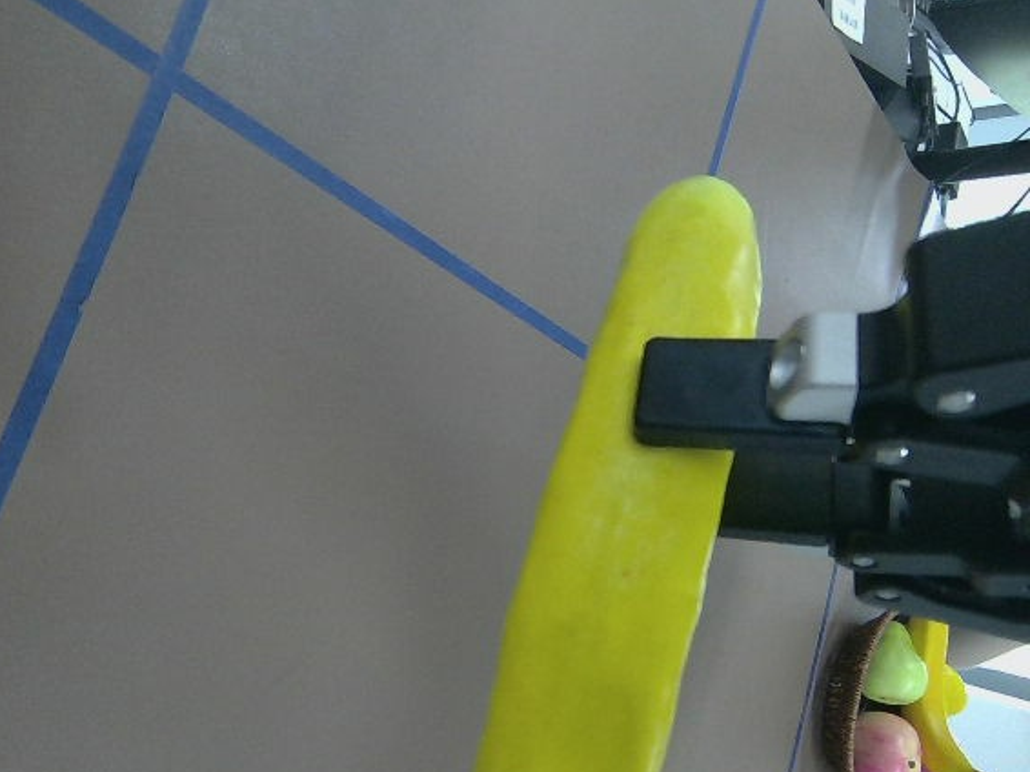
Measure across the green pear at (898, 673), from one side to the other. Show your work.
Actual size ≈ 6.6 cm
Edge pixels: (885, 703), (911, 646)
Size in pixels = √((911 - 885)² + (703 - 646)²) = 63 px
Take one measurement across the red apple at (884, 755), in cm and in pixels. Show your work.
Actual size ≈ 6.5 cm
Edge pixels: (854, 755), (919, 755)
Size in pixels = 919 - 854 = 65 px
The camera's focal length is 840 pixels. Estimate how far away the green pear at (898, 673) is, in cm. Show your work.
Distance = focal length · actual size / size in pixels = 840 · 6.6 / 63 = 88.0 cm
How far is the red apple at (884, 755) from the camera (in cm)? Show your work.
Distance = focal length · actual size / size in pixels = 840 · 6.5 / 65 = 84.0 cm
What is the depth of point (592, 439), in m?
0.17
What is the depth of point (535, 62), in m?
0.50
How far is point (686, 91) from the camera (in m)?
0.61
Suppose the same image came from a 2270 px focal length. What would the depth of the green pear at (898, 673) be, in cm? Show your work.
Distance = focal length · actual size / size in pixels = 2270 · 6.6 / 63 = 237.8 cm
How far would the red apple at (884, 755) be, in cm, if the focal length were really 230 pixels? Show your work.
Distance = focal length · actual size / size in pixels = 230 · 6.5 / 65 = 23.0 cm
